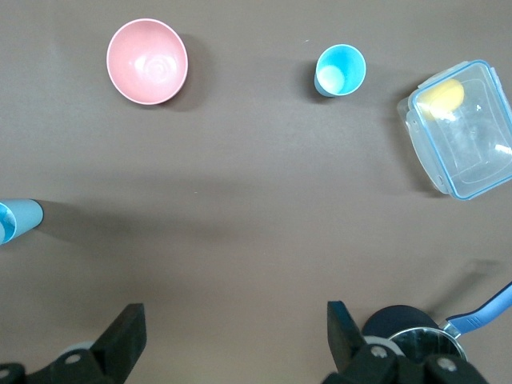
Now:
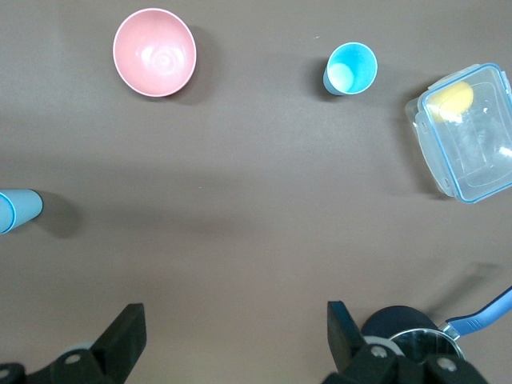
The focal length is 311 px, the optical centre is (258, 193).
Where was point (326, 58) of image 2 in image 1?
[315, 61]
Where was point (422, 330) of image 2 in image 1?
[421, 329]
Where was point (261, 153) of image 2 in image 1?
[255, 156]
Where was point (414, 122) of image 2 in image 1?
[406, 121]
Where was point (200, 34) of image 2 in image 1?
[191, 42]
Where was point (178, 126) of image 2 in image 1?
[173, 132]
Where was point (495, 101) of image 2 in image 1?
[486, 97]
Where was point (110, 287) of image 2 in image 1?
[111, 293]
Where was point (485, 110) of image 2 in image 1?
[476, 106]
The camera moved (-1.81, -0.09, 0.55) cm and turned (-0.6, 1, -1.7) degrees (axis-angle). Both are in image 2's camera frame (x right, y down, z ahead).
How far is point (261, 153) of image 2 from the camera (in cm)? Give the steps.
Match in image 1: (255, 156)
Lens distortion: small
Corrected for the turn = (255, 156) rotated by (0.6, -1, 1.7) degrees = (251, 153)
Parallax in x = 251 - 261 = -10 px
Pixels from centre = 251 - 258 = -7 px
Depth = (focal length × move right - pixels from centre × move ahead) / parallax = (311 × (-1.81) - (-7) × 0.55) / (-10) = (-562.91 - (-3.85)) / (-10) = -559.06 / (-10) = 55.9 cm
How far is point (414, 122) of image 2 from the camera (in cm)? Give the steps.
Match in image 1: (406, 121)
Lens distortion: small
Corrected for the turn = (406, 121) rotated by (0.6, -1, 1.7) degrees = (402, 122)
Parallax in x = 402 - 414 = -12 px
Pixels from centre = 402 - 258 = 144 px
Depth = (focal length × move right - pixels from centre × move ahead) / parallax = (311 × (-1.81) - 144 × 0.55) / (-12) = (-562.91 - 79.2) / (-12) = -642.11 / (-12) = 53.5 cm
